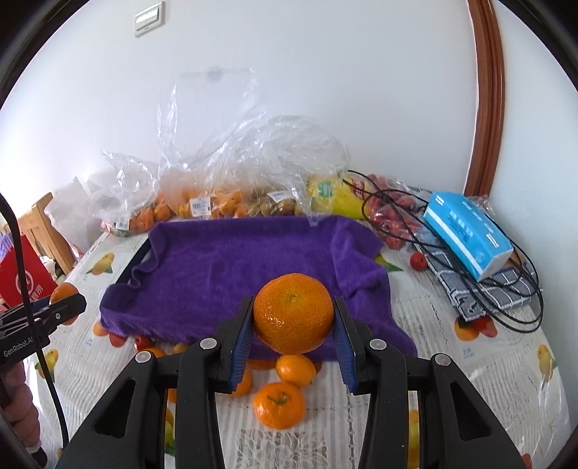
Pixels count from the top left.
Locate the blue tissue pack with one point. (470,235)
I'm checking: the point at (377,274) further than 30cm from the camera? no
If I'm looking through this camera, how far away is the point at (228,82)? about 28.0cm
